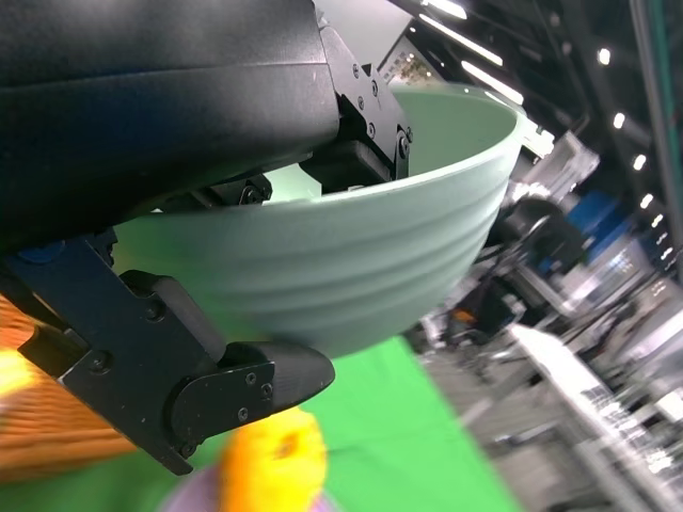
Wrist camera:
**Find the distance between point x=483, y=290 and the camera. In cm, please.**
Roughly 287.8 cm.

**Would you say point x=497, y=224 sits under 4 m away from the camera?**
Yep.

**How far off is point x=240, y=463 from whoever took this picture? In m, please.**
0.347 m from the camera.

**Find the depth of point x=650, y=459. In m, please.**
Somewhere near 1.373 m.

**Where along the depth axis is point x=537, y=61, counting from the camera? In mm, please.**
Roughly 5022 mm.

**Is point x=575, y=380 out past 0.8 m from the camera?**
Yep.

